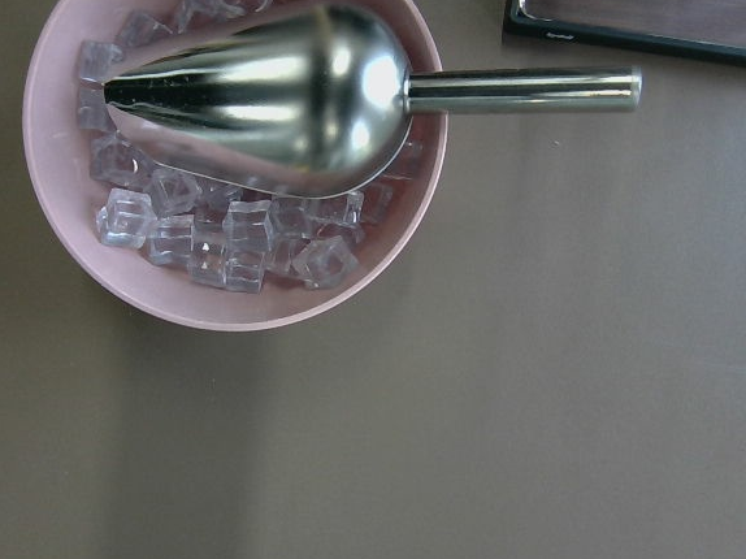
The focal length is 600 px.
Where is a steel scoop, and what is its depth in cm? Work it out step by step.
Pixel: (294, 100)
Edges: (348, 2), (392, 156)
Size in pixels = √((392 - 348)² + (156 - 2)²) = 160 px
Actual size ≈ 7.1 cm
Depth = focal length × actual size / size in pixels = 600 × 7.1 / 160 = 26.6 cm
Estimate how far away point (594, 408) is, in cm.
37.3
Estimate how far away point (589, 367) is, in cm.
37.3
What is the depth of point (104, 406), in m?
0.378
